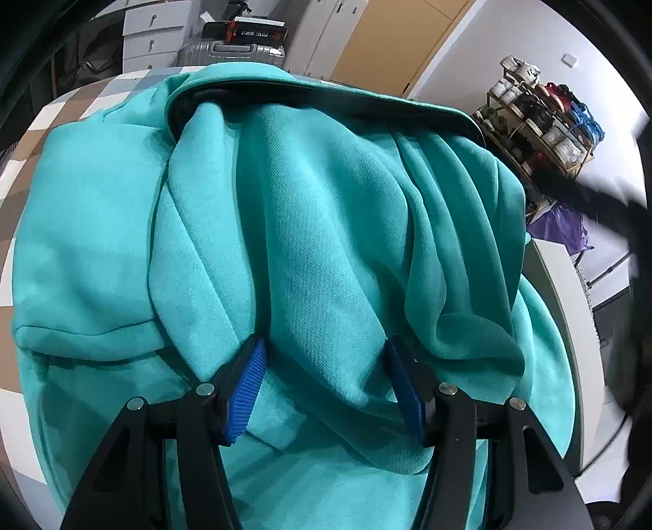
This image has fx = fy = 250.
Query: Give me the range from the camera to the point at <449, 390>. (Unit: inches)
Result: 2.9 inches.
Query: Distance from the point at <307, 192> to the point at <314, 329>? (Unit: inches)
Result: Roughly 2.2 inches.
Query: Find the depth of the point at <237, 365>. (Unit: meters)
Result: Somewhere near 0.087 meters.
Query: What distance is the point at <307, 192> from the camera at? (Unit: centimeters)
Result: Its depth is about 10.1 centimeters.
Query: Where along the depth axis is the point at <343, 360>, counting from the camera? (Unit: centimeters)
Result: About 9.7 centimeters.
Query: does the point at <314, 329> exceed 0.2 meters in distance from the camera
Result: Nope
